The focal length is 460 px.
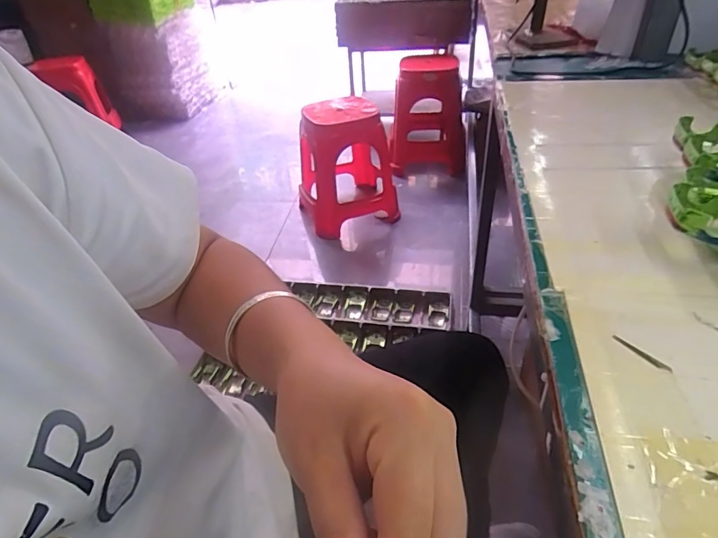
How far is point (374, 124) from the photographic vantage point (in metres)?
1.646

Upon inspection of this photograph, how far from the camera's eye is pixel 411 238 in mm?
1874

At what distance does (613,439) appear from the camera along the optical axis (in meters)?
0.267

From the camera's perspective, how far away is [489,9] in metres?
1.324

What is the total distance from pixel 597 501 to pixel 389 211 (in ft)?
5.357

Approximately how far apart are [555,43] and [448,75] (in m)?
1.053

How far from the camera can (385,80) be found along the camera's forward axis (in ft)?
8.183

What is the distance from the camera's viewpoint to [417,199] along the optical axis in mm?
2027

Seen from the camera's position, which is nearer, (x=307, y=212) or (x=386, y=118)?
(x=307, y=212)

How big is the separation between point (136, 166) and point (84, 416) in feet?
0.510

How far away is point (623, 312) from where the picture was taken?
34.3 centimetres

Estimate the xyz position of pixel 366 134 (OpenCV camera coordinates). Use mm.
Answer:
(26, -487, 1662)

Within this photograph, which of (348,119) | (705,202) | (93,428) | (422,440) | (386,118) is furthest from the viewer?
(386,118)

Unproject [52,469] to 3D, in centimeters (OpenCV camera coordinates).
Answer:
(-13.0, 8.5, 19.5)

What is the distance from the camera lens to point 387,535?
0.467 feet

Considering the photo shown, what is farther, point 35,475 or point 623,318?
point 623,318

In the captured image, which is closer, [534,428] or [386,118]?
[534,428]

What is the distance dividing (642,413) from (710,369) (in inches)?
2.44

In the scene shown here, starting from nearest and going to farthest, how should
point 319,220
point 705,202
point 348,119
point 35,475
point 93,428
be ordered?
point 35,475, point 93,428, point 705,202, point 348,119, point 319,220

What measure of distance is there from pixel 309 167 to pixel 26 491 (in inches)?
69.23

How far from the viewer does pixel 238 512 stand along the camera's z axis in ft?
1.182

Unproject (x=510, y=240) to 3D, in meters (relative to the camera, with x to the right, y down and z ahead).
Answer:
(0.546, -0.104, 1.646)

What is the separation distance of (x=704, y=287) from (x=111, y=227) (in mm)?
420
